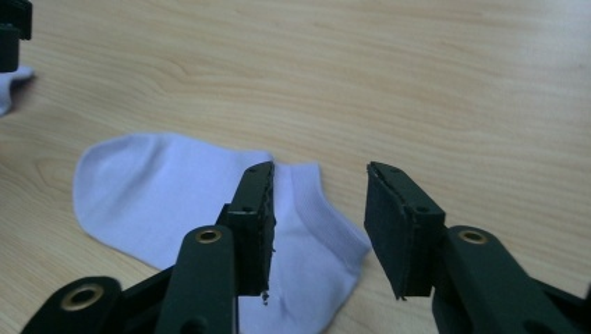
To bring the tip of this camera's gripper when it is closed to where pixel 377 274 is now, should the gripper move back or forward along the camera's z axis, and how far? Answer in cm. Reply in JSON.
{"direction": "forward", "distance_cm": 3.0}

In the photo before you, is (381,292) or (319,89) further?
(319,89)

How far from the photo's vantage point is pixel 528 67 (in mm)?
222

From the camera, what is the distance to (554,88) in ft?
0.677

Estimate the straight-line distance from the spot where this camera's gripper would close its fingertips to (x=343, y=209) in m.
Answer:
0.059

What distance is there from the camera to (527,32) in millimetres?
248

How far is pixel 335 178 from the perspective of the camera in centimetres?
17.8

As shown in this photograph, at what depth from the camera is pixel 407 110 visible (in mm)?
207

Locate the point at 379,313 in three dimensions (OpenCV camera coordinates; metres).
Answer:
(0.037, 0.065, 0.132)

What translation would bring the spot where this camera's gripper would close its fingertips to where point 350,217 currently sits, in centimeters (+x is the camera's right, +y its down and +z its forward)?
(2.1, 2.1, 5.0)

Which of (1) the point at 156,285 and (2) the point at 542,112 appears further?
(2) the point at 542,112

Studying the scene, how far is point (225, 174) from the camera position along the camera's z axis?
0.184 m

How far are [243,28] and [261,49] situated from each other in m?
0.045

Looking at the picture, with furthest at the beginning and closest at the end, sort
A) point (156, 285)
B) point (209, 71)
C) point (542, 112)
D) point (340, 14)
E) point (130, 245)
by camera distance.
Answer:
point (340, 14), point (209, 71), point (542, 112), point (130, 245), point (156, 285)

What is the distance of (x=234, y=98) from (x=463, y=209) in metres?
0.171

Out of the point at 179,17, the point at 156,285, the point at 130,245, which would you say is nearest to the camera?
the point at 156,285

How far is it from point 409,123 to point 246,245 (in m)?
0.161

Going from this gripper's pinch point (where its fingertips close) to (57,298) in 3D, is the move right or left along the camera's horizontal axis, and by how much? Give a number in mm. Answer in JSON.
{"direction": "left", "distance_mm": 51}

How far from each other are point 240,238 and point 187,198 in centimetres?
11.5

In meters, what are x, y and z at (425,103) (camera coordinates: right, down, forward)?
(0.090, -0.044, 0.209)

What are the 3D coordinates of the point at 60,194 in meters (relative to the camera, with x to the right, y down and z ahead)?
(-0.149, 0.017, 0.191)

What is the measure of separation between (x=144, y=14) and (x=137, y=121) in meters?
0.181

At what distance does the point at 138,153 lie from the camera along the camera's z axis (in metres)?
0.200

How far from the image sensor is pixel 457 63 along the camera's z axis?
233 mm

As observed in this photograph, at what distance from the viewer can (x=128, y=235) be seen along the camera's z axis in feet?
0.542

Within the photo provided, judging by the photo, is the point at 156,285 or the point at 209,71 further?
the point at 209,71

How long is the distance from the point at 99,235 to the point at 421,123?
0.205 meters
